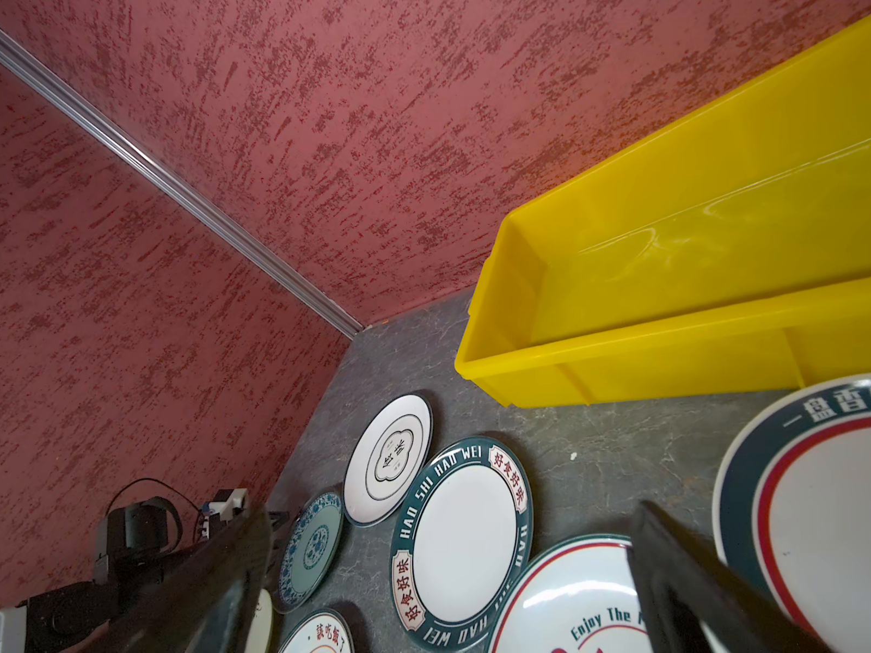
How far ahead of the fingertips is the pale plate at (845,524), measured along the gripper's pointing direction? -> approx. 0.072m
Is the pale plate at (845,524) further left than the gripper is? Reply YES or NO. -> NO
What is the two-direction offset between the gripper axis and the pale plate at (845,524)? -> 0.220m right, 0.096m down
